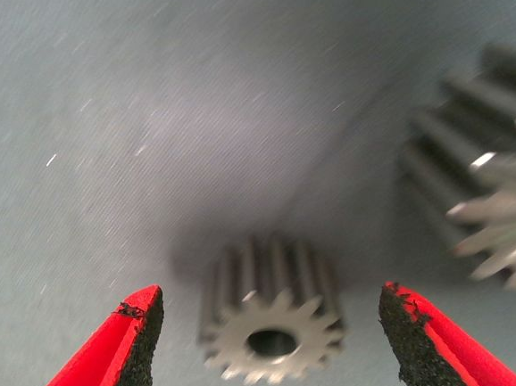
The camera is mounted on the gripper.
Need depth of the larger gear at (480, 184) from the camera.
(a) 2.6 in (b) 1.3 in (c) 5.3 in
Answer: a
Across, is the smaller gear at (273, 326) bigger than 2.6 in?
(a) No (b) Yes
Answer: a
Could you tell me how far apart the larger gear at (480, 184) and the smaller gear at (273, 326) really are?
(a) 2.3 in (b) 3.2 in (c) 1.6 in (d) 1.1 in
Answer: a
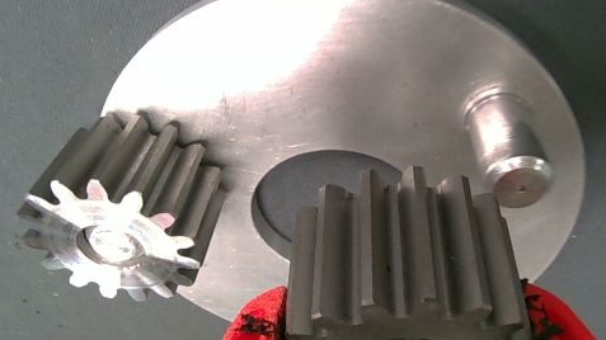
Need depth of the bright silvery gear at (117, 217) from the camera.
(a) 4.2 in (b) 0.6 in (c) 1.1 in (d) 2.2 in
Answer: a
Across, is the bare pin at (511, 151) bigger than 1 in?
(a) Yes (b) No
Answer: b
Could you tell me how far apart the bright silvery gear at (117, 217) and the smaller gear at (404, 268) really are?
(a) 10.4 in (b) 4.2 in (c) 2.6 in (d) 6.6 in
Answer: c
